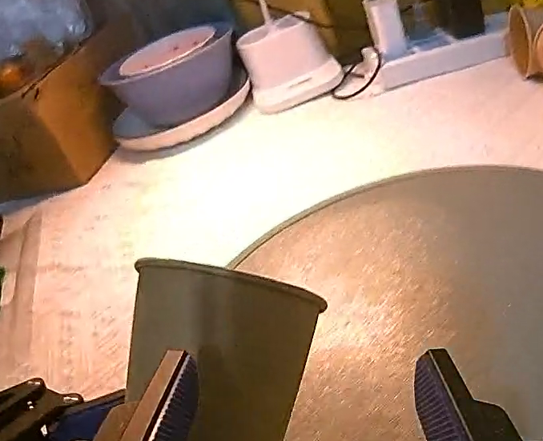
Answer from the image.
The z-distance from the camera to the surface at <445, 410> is 0.093 m.
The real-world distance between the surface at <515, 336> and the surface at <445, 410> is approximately 0.150 m.
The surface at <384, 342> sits 0.244 m from the camera.
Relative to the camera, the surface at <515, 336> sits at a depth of 0.217 m.
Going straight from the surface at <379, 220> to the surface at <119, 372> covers 0.197 m.
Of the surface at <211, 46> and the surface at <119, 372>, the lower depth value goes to the surface at <119, 372>.
